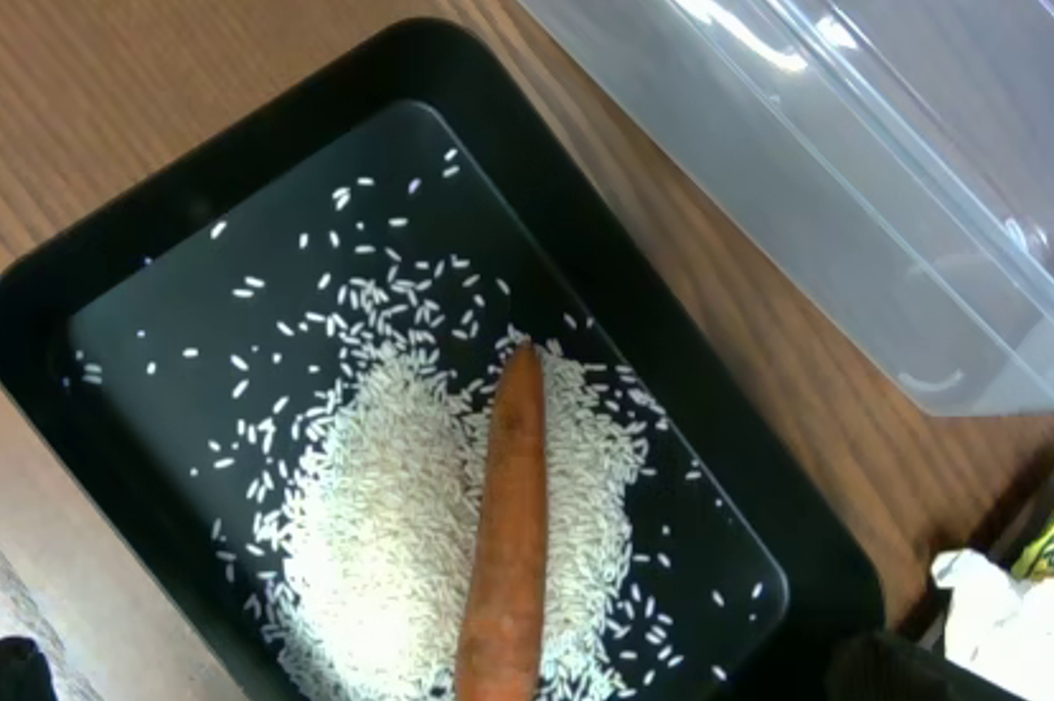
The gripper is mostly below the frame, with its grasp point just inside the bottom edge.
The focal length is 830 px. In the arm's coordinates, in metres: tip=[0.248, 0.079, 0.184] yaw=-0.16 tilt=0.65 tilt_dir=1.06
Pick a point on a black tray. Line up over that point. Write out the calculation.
Black tray: pixel (417, 97)
Going straight down, the gripper lands at: (291, 565)
Gap right in the image ≈ 0.040 m
Gap up in the image ≈ 0.169 m
Image right, in the arm's axes = (cos(yaw), sin(yaw)) = (cos(-0.16), sin(-0.16)) = (0.987, -0.159)
Image up, in the arm's axes = (-sin(yaw), cos(yaw)) = (0.159, 0.987)
Move = gap right × image right + gap up × image up = 0.040 × (0.987, -0.159) + 0.169 × (0.159, 0.987) = (0.066, 0.160) m
Target = tip + move = (0.248, 0.079) + (0.066, 0.160) = (0.314, 0.239) m
Length of the move = √(0.066² + 0.160²) = 0.173 m
Lined up before moving (within 0.02 m)? 0.173 ≥ 0.02, so no
